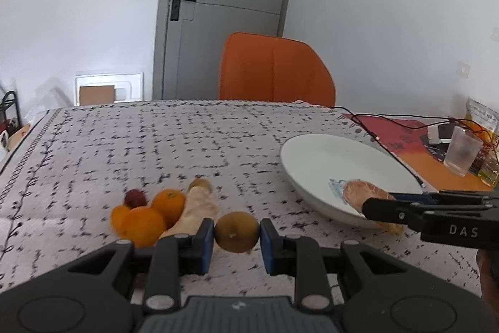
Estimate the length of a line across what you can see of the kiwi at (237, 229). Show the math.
Real size ≈ 2.3 cm
Edges: (237, 211), (237, 253)
Size in the image = 253 - 211 = 42 px
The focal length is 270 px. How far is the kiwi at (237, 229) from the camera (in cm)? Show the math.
Distance from the camera = focal length × real size / size in the image = 270 × 2.3 / 42 = 14.8 cm
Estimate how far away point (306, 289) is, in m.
0.066
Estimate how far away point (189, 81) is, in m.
1.718
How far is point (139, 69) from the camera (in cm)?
156.9
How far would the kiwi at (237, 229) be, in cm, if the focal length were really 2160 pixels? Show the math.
Distance from the camera = focal length × real size / size in the image = 2160 × 2.3 / 42 = 118.3 cm
